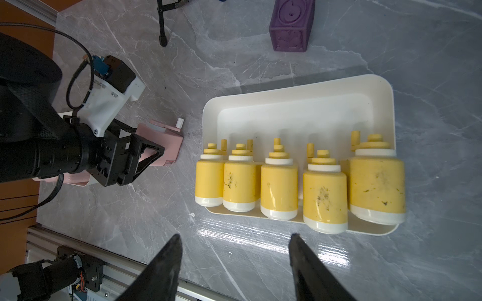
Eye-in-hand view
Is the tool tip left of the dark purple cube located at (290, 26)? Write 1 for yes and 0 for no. 1
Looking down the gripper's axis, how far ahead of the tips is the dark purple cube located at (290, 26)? About 23.0 centimeters
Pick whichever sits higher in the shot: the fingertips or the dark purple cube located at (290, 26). The dark purple cube located at (290, 26)
